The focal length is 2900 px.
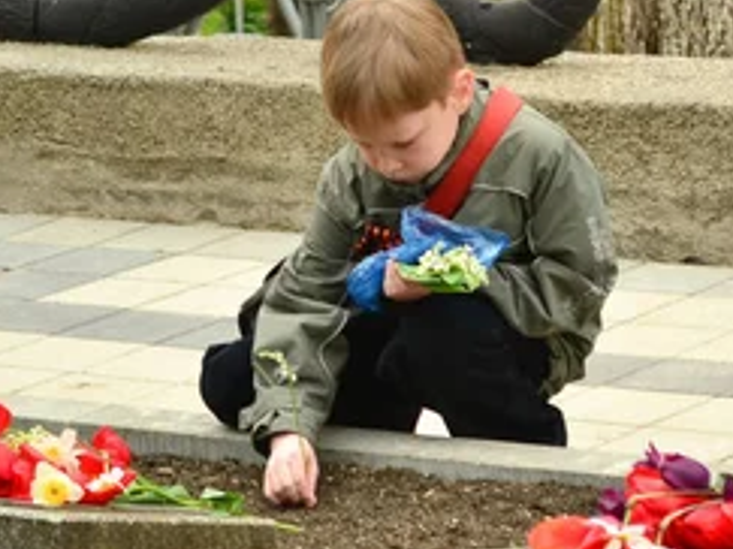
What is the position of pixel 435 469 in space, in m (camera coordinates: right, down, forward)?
(0.13, 0.36, 5.32)

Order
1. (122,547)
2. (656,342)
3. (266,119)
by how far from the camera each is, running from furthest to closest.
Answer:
(266,119)
(656,342)
(122,547)

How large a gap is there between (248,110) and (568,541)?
4947mm

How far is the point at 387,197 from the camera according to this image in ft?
17.5

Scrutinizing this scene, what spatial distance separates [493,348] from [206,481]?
588mm

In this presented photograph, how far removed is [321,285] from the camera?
5359 millimetres

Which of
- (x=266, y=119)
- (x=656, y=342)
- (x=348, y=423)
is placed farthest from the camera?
(x=266, y=119)

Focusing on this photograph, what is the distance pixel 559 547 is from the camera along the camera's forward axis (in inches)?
162

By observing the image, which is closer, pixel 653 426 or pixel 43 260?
pixel 653 426

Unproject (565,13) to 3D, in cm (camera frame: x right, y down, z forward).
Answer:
(60, -79, 871)

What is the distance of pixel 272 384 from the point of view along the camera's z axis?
5.30m

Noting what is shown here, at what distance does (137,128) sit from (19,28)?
32.0 inches

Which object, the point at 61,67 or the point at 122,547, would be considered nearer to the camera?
the point at 122,547

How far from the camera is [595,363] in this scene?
7.23 meters

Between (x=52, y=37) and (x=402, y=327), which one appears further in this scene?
(x=52, y=37)

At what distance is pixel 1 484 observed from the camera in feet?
15.6

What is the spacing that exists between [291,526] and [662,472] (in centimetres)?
98

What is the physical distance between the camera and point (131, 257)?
8.69 m

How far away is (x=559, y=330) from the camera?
530 centimetres

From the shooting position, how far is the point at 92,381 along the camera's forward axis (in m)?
7.13

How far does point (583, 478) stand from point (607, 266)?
415mm

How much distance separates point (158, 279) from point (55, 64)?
123cm

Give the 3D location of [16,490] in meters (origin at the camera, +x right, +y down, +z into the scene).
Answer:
(-0.57, 0.35, 4.75)
